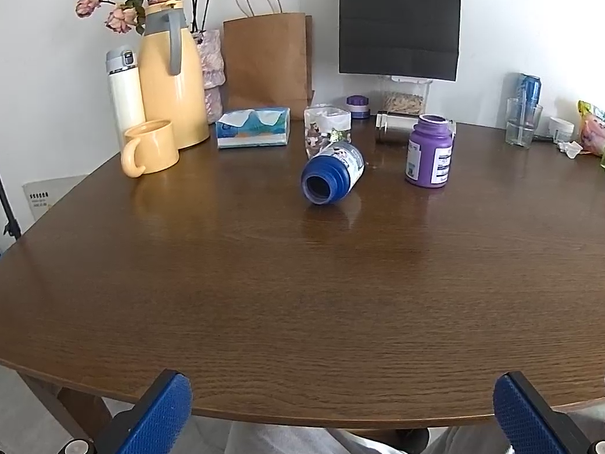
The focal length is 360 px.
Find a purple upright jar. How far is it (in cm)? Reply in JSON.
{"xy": [430, 151], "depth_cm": 46.7}
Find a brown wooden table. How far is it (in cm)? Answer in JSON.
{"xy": [344, 294], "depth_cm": 32.4}
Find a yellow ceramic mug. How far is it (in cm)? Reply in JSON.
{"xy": [149, 146], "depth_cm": 52.1}
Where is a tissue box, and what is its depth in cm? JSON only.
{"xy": [253, 127], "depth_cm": 59.5}
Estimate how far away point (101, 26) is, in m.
0.666
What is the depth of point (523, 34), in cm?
67.5
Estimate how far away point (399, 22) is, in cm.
60.1
